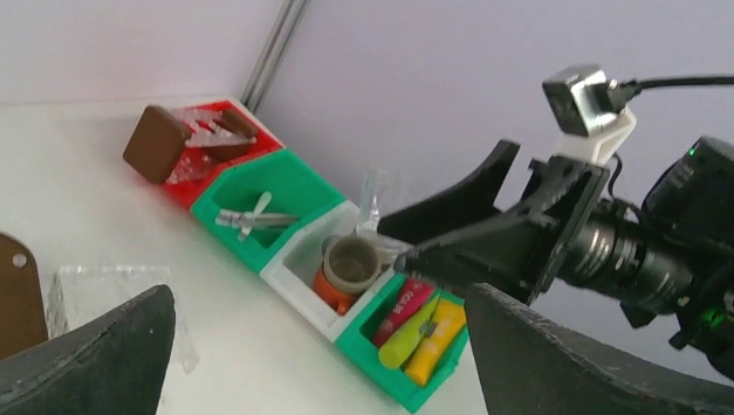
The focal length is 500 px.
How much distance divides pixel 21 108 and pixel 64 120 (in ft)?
0.172

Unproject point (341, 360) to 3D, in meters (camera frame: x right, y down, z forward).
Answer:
(-0.032, 0.185, 0.597)

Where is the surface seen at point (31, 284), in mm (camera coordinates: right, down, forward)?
(-306, 70, 429)

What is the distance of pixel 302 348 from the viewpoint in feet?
1.895

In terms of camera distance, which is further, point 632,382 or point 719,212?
point 719,212

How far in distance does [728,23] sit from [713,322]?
0.443 meters

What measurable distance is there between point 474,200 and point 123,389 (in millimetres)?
325

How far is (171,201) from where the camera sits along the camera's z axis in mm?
648

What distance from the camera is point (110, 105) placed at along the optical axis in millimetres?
730

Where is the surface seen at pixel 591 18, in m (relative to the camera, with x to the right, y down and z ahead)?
(0.287, -0.243, 0.684)

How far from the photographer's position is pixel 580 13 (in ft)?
2.259

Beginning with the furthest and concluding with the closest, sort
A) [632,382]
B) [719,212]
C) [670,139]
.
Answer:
[670,139] → [719,212] → [632,382]

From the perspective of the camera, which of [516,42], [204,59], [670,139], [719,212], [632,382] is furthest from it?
[204,59]

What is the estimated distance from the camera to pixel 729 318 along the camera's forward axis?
32.4cm

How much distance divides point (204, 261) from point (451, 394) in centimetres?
36.3

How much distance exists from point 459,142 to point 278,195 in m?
0.294

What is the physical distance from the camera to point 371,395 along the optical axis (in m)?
0.581

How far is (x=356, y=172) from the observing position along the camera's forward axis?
0.909 m

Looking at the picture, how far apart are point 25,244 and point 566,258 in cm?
47.0

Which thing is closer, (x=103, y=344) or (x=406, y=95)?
(x=103, y=344)

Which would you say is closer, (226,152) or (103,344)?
(103,344)

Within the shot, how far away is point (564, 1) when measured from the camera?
695 mm

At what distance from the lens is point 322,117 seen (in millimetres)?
923
